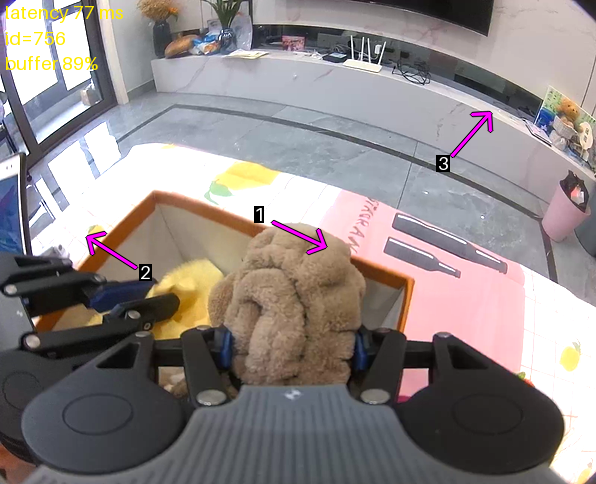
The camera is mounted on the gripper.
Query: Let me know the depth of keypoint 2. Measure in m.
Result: 0.326
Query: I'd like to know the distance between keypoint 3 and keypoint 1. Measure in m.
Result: 1.429
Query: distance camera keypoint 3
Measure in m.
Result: 0.974
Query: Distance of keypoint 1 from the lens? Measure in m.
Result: 0.108
